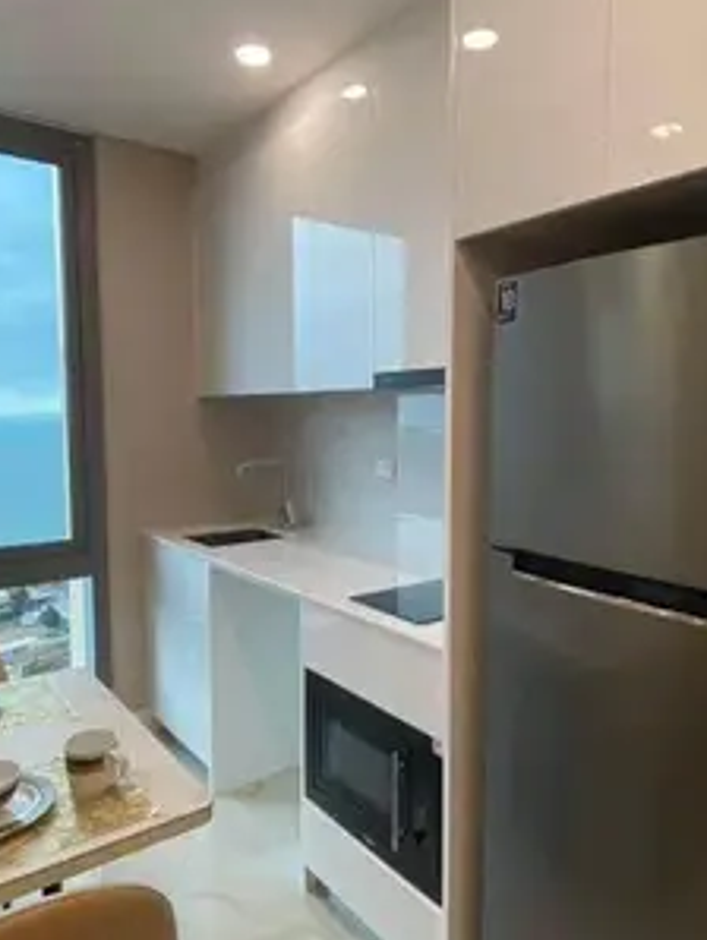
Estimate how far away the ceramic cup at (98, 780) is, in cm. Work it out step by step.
Opposite edges: (69, 787), (129, 767)
Physical size ≈ 10.8 cm
Size in pixels = √((129 - 69)² + (787 - 767)²) = 63 px
Focal length ≈ 760 px
Distance from the camera = focal length × physical size / size in pixels = 760 × 10.8 / 63 = 130.3 cm
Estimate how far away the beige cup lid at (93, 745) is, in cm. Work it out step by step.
Opposite edges: (63, 747), (117, 747)
Physical size ≈ 9.3 cm
Size in pixels = 117 - 63 = 54 px
Distance from the camera = focal length × physical size / size in pixels = 760 × 9.3 / 54 = 130.9 cm
